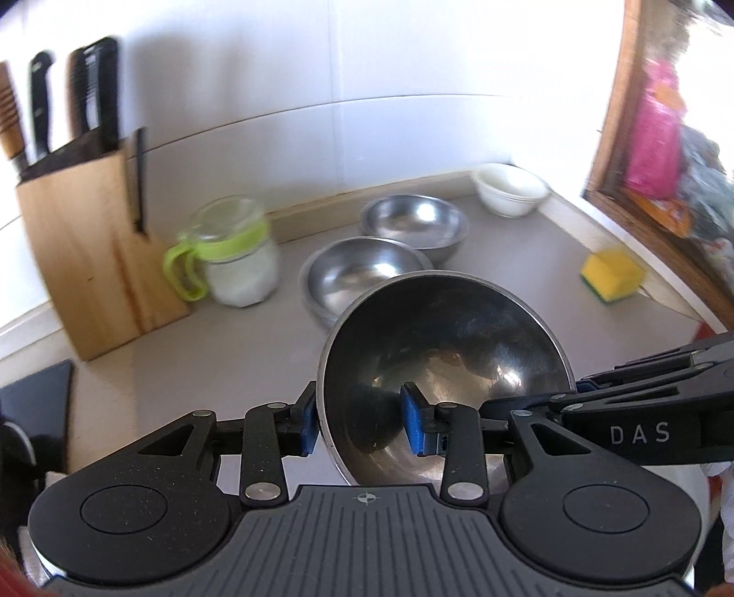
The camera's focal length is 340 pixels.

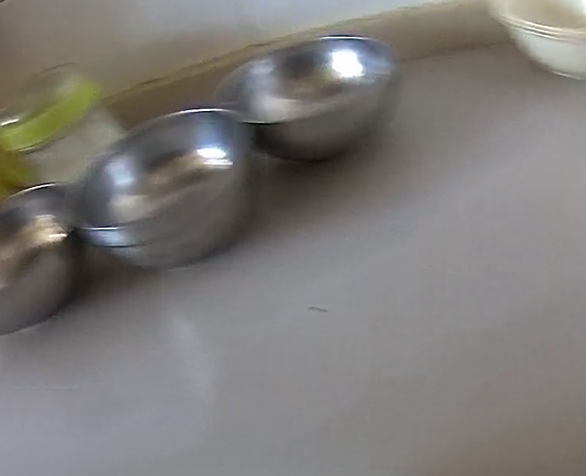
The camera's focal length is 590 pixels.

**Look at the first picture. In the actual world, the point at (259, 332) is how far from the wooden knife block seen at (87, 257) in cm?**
Close to 20 centimetres.

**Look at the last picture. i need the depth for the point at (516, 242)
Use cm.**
The depth is 30 centimetres.

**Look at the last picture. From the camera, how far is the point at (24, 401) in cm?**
About 32 centimetres.

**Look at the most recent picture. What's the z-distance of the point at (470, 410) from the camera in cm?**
Close to 24 centimetres.

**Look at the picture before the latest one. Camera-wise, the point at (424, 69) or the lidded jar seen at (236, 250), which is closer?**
the lidded jar seen at (236, 250)

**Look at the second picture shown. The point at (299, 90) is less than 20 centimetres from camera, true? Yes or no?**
no

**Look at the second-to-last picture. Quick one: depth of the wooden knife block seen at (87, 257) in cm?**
Approximately 25 centimetres.

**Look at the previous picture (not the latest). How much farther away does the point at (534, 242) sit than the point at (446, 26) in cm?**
About 11 centimetres further away.

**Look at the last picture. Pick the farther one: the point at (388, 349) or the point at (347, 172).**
It's the point at (347, 172).

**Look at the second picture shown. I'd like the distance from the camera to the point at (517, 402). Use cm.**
It's about 23 centimetres away.

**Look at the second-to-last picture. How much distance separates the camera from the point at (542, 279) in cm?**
It's 38 centimetres away.

